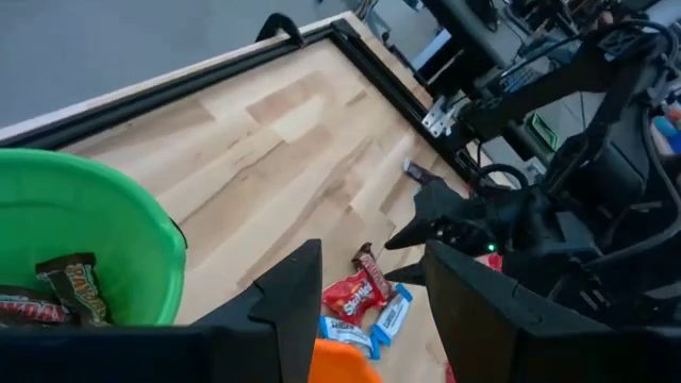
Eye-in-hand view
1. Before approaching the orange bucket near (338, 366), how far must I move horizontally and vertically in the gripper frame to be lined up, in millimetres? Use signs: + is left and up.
14, -170
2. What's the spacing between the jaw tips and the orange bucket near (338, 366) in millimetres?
207
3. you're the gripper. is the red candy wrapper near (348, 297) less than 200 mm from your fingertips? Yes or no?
no
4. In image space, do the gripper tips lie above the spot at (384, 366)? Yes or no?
yes
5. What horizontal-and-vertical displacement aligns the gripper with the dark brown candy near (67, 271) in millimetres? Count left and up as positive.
241, -102
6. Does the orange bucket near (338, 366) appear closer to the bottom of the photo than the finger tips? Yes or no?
yes
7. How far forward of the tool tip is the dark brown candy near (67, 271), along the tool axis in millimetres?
148
